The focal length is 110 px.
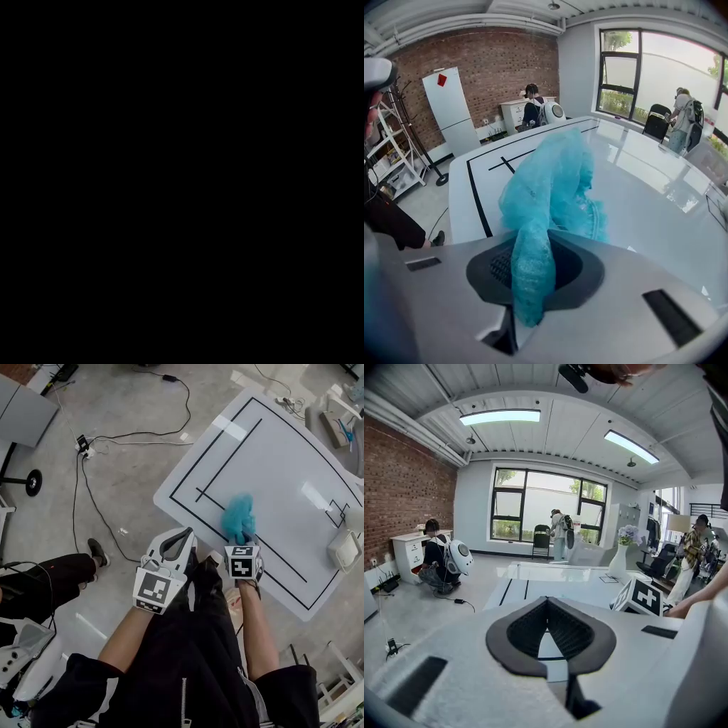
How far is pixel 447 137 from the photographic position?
1252mm

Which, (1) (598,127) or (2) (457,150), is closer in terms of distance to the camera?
(1) (598,127)

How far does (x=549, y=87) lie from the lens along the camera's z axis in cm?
239.4

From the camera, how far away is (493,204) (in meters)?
0.15

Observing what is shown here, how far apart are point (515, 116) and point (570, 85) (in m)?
1.90

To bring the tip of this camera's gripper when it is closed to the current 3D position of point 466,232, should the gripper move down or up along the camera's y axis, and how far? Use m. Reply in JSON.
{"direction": "down", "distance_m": 0.021}

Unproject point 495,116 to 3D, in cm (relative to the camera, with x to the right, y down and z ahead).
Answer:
(-112.8, -148.2, 206.6)

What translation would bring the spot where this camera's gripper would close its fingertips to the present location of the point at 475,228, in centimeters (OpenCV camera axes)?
(-8.0, 1.6, 1.5)

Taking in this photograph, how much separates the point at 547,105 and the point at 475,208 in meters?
1.49

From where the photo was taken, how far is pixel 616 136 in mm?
302

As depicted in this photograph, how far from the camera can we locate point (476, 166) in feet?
0.69

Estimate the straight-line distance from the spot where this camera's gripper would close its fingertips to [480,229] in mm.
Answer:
75

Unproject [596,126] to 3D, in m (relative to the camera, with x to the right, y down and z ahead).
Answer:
(0.195, -0.209, 0.362)

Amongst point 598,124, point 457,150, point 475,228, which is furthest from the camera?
point 457,150

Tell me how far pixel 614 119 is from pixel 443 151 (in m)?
3.87

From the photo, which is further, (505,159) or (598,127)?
(598,127)

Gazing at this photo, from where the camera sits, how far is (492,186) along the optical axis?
17.3 centimetres

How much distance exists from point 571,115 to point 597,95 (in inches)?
36.40

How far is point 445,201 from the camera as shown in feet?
3.58

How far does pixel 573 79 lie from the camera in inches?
84.29

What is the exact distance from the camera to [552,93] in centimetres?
257.8

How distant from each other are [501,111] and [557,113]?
159.6 centimetres

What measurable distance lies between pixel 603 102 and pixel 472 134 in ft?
10.16

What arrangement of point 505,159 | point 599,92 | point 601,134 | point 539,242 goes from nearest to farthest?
point 539,242 < point 505,159 < point 601,134 < point 599,92

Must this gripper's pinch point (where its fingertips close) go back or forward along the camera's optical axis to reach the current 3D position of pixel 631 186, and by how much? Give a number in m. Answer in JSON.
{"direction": "forward", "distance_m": 0.061}

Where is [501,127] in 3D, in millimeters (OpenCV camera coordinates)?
(-1063, -1314, 2295)

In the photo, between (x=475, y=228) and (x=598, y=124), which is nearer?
(x=475, y=228)
